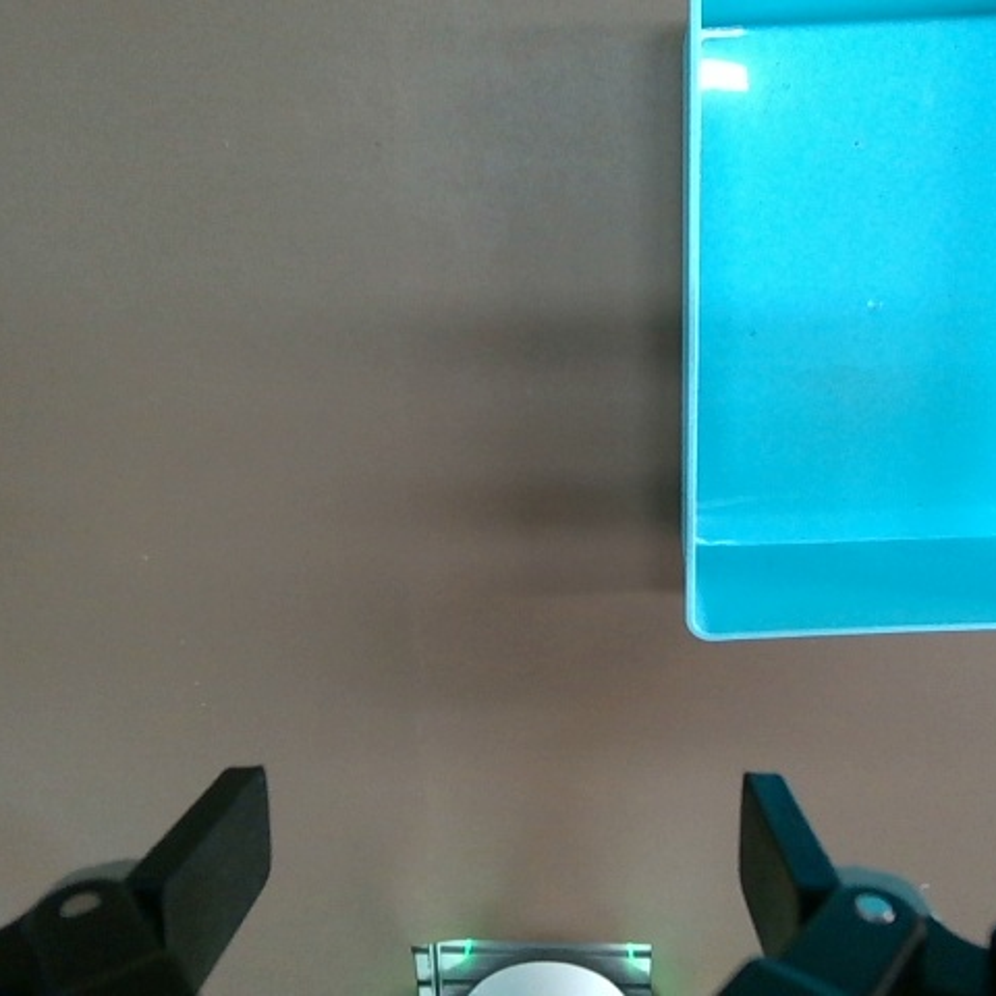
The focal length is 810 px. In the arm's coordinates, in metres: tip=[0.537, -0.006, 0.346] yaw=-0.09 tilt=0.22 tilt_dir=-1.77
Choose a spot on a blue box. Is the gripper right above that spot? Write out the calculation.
Blue box: at (955, 206)
Where the gripper would land: (555, 411)
Gap right in the picture ≈ 0.224 m
Gap up in the picture ≈ 0.118 m
Picture right, in the arm's axes = (cos(yaw), sin(yaw)) = (cos(-0.09), sin(-0.09)) = (0.996, -0.090)
Picture up, in the arm's axes = (-sin(yaw), cos(yaw)) = (0.090, 0.996)
Move = gap right · picture right + gap up · picture up = 0.224 · (0.996, -0.090) + 0.118 · (0.090, 0.996) = (0.234, 0.097) m
Goal = tip + move = (0.537, -0.006) + (0.234, 0.097) = (0.771, 0.091) m
Distance to move = √(0.234² + 0.097²) = 0.253 m
Lined up (within 0.02 m)? 0.253 ≥ 0.02, so no
